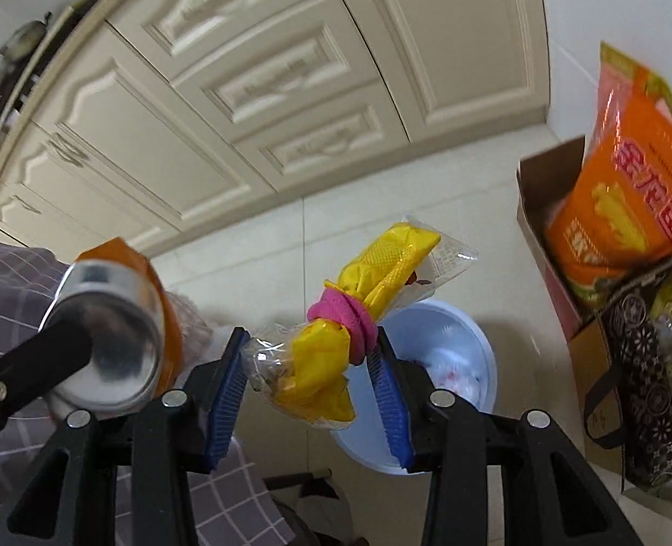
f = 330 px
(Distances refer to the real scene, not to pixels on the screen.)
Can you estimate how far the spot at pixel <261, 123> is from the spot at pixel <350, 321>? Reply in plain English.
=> ~0.735 meters
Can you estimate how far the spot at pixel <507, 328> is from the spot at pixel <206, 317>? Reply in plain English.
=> ~0.845 meters
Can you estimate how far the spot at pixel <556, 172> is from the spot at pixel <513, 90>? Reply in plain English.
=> ~0.250 meters
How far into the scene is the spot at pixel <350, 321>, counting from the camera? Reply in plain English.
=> 0.102 meters.
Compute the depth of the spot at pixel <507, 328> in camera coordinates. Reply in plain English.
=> 0.628 meters.
